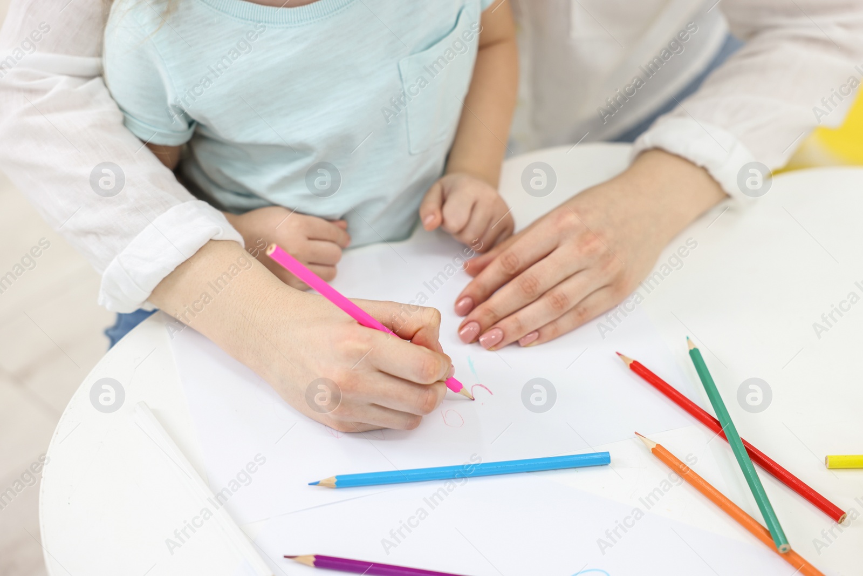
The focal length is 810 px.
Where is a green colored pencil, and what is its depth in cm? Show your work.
Pixel: (738, 450)
Edge pixels: (688, 336), (785, 552)
Span in pixels = sqrt((785 - 688)**2 + (552 - 336)**2) = 237 px
True span ~ 13.4 cm
Depth = focal length * true span / span in pixels = 810 * 13.4 / 237 = 45.8 cm
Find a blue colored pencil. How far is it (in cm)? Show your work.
Pixel: (464, 470)
Edge pixels: (309, 483), (609, 457)
Span in pixels = sqrt((609 - 309)**2 + (483 - 457)**2) = 301 px
True span ~ 17.3 cm
Depth = focal length * true span / span in pixels = 810 * 17.3 / 301 = 46.6 cm
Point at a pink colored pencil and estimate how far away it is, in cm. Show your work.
Pixel: (342, 302)
Edge pixels: (267, 247), (471, 397)
Span in pixels = sqrt((471 - 267)**2 + (397 - 247)**2) = 253 px
True span ~ 14.2 cm
Depth = focal length * true span / span in pixels = 810 * 14.2 / 253 = 45.5 cm
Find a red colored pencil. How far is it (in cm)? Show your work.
Pixel: (750, 447)
Edge pixels: (617, 352), (843, 518)
Span in pixels = sqrt((843 - 617)**2 + (518 - 352)**2) = 280 px
True span ~ 16.2 cm
Depth = focal length * true span / span in pixels = 810 * 16.2 / 280 = 46.9 cm
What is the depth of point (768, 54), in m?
0.661
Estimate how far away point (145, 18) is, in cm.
51.4
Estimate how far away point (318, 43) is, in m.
0.550
